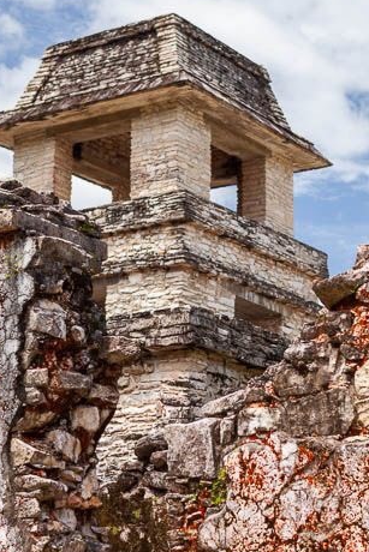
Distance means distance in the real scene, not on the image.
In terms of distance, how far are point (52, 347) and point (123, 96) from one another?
38.3 feet

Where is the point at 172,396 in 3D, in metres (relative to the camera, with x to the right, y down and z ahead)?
(-0.17, 1.67, 15.37)

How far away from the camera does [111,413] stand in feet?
23.6

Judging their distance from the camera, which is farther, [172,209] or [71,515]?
[172,209]

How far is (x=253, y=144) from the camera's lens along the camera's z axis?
19671 millimetres

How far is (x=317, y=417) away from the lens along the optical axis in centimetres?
671

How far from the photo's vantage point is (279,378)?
6944 millimetres

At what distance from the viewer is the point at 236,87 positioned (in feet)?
63.2

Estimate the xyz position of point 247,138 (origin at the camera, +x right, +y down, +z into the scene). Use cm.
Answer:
(110, -242, 1952)

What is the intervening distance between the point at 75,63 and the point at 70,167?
1917 mm

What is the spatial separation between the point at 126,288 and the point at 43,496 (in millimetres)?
10948

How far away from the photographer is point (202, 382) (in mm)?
15704

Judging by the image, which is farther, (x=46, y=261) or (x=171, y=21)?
(x=171, y=21)

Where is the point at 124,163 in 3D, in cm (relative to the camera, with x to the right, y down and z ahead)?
(-111, -207, 2052)

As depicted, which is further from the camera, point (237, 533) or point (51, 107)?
point (51, 107)

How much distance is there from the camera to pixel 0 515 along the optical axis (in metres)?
6.43

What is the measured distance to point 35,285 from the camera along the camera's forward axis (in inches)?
265

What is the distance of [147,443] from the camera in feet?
33.0

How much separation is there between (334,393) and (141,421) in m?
9.12

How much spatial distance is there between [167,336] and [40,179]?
4492 mm

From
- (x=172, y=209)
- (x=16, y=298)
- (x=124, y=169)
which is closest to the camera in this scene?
(x=16, y=298)

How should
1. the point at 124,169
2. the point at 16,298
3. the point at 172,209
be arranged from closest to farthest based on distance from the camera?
the point at 16,298
the point at 172,209
the point at 124,169

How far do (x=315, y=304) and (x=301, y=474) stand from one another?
12448 mm
